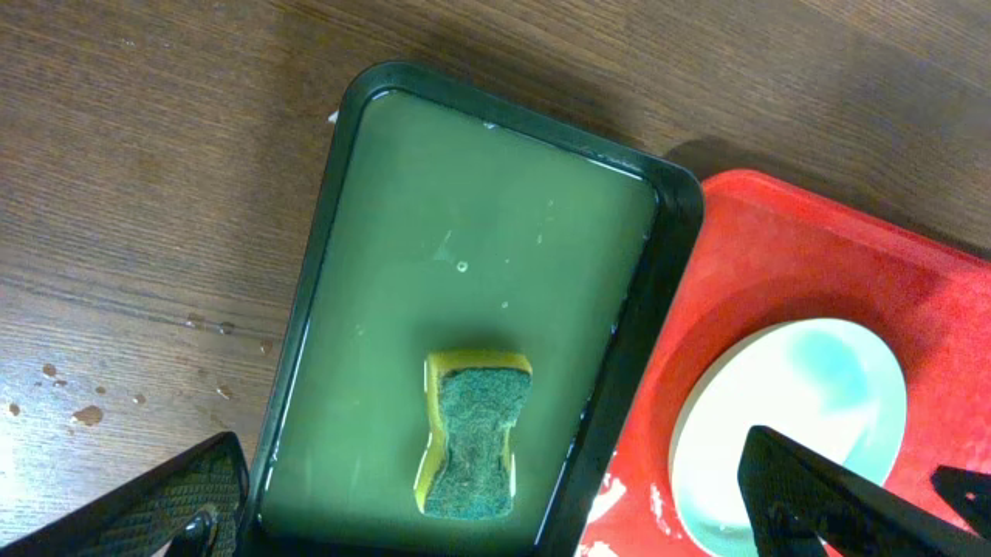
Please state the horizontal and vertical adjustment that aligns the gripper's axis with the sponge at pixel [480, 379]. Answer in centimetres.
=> 0.8 centimetres to the left, 9.3 centimetres down
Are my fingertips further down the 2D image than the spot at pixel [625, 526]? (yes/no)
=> No
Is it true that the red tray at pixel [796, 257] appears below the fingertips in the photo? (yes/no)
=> No
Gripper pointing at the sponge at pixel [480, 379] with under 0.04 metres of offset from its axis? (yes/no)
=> No
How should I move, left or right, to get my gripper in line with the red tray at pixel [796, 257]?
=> Right
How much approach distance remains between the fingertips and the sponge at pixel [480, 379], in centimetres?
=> 14.6 centimetres
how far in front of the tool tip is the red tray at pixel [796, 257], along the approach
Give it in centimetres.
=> 23.5 centimetres
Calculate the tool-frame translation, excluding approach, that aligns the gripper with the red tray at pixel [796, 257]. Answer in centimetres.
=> 20.0 centimetres to the right, 6.1 centimetres down
